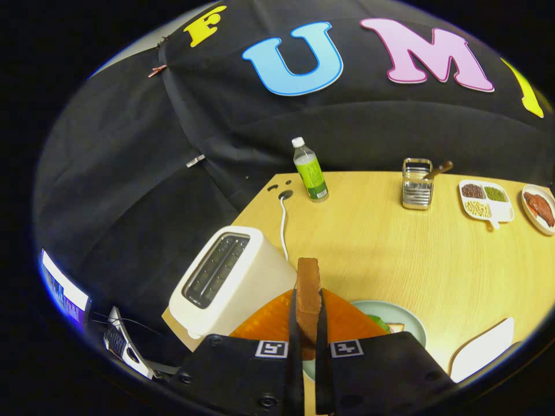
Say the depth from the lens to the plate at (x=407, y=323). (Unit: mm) About 181 mm from the camera.
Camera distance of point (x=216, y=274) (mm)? I'd say 245 mm.
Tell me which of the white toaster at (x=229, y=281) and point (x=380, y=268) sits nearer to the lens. Looks like the white toaster at (x=229, y=281).
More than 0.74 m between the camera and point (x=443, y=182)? Nope.
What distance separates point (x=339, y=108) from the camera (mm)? Approximately 492 mm.
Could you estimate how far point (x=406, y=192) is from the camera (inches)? Roughly 14.8 in from the viewpoint.
